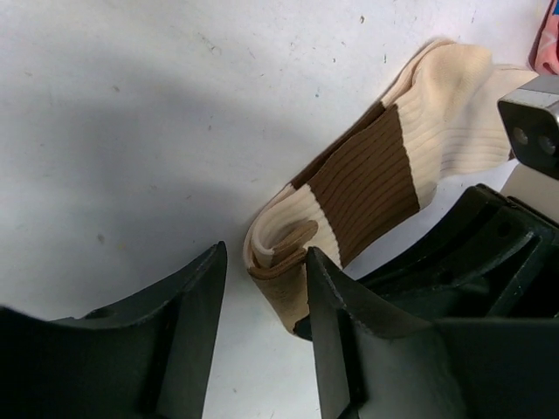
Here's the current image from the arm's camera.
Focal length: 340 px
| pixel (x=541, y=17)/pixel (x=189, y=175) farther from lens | pixel (x=541, y=17) |
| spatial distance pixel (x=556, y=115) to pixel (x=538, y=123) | 0.013 m |
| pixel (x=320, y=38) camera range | 0.144 m |
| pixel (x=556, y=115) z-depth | 0.141 m |
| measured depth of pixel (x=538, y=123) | 0.154 m |
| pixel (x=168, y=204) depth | 0.130 m |
